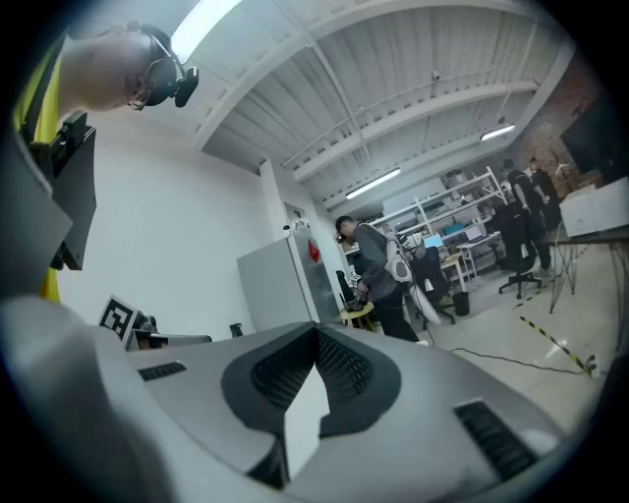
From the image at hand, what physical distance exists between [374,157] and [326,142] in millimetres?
1180

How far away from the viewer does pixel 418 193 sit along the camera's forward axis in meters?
3.268

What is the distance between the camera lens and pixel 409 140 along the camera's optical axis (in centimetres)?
217.3

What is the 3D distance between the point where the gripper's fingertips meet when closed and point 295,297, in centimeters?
86.8

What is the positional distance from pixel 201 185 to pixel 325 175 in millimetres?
2257

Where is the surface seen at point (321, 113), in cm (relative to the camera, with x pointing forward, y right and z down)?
(143.8, 7.8, -168.3)

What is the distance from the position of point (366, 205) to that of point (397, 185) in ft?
3.166

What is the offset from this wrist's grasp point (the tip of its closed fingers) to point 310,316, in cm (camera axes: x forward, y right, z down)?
(78.0, -2.7, 36.3)

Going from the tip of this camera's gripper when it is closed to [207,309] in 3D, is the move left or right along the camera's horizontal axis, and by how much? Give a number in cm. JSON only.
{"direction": "left", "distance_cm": 75.5}

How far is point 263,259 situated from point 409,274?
107.2 centimetres

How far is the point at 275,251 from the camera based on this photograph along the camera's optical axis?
1001 millimetres

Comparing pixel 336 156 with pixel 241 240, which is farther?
pixel 336 156

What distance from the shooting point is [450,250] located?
2.263m

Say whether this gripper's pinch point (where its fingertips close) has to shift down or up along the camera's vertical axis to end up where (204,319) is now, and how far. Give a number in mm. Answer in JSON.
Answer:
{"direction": "down", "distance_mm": 423}

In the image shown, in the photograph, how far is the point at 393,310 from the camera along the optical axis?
3.644 feet

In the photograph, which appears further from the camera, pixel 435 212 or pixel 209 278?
pixel 435 212

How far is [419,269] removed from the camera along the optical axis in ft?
5.213

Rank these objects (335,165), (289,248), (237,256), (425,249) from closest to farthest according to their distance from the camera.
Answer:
(289,248), (237,256), (425,249), (335,165)

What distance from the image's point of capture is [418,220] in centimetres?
273.1

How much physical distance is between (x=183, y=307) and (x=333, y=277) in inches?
87.62

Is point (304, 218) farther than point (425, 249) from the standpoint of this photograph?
Yes

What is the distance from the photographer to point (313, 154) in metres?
2.137

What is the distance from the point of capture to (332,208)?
4.161 meters

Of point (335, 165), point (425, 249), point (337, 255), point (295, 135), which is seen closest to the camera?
point (425, 249)

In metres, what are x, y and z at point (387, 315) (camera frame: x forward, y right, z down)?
(1.121, 0.606, 0.549)

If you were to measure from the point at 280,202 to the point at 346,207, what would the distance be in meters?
2.605

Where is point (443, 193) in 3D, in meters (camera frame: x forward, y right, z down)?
(2.355, 2.602, -1.172)
